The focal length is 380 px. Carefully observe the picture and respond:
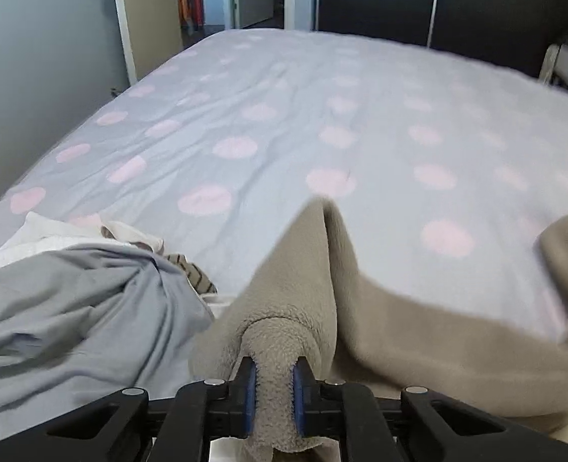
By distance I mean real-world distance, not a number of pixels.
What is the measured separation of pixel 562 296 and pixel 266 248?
0.40 meters

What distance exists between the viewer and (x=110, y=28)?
1.51m

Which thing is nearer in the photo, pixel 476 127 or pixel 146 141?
pixel 146 141

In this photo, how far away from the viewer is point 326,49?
1087mm

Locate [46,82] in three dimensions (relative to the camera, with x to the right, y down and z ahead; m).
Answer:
(-0.980, -0.653, 1.250)

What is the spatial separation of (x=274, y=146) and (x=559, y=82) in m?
1.83

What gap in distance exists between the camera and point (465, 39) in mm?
1812

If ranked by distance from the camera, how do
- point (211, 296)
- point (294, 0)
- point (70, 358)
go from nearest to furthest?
point (70, 358), point (211, 296), point (294, 0)

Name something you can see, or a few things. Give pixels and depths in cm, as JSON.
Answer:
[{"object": "lilac bedsheet", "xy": [275, 117], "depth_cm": 70.2}, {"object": "grey garment", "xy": [24, 333], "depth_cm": 21.3}]

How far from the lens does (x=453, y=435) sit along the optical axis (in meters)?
0.07

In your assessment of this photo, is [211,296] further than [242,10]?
No

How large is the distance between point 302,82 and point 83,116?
1197 millimetres

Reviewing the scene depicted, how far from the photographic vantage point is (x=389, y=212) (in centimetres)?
49.9

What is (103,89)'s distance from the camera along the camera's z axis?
5.231 ft

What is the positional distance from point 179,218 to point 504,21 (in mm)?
2208

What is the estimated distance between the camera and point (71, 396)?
208mm

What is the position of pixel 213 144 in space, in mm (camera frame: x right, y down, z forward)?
(-121, -151, 628)

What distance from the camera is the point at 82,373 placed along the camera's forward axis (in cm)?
22.8
